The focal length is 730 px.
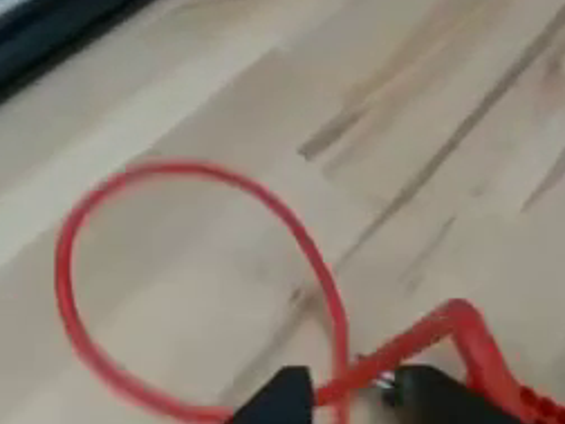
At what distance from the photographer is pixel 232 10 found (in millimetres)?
342

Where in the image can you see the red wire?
(169, 261)

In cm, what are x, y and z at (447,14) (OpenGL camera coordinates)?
(8.2, 9.7, -37.1)

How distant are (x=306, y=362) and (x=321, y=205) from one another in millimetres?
68

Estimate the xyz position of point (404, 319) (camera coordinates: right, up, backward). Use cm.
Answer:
(4.6, -4.1, -27.1)

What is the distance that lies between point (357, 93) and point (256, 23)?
0.06m

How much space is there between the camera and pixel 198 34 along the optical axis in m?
0.33

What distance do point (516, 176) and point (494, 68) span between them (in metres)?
0.06

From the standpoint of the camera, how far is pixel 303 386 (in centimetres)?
9.4

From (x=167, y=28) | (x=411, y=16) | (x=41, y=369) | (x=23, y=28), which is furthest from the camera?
(x=411, y=16)

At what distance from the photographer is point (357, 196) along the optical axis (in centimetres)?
29.8

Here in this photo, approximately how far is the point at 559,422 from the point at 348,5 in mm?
215

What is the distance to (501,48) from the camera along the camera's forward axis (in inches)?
14.38

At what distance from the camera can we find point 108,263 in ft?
0.85

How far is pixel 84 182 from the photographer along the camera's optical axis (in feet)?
0.90

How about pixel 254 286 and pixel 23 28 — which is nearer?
pixel 254 286

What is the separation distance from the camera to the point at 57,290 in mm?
250

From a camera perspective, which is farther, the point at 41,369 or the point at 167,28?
the point at 167,28
